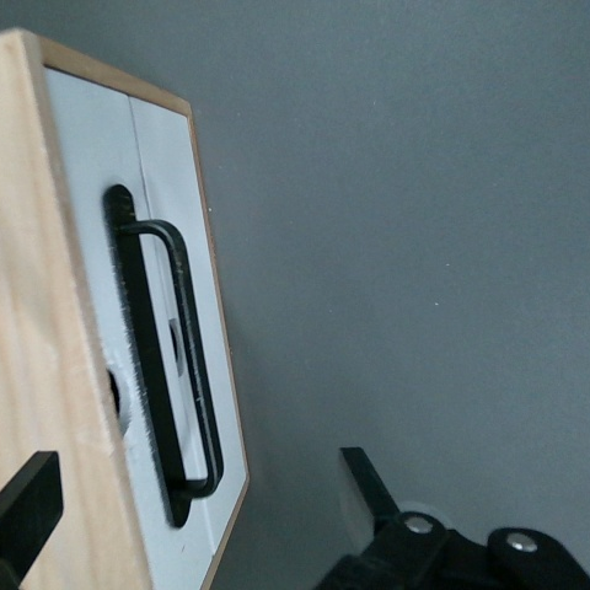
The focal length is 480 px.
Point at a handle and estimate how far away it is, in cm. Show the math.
Position in the image: (184, 491)
Endpoints: (144, 220), (200, 497)
Size in the image = sqrt((200 - 144)^2 + (497 - 220)^2) = 283 px
Real size ≈ 16.5 cm
Distance from the camera = focal length * real size / size in the image = 480 * 16.5 / 283 = 28.0 cm
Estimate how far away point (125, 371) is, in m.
0.250
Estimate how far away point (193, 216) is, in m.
0.370
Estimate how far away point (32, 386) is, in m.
0.231
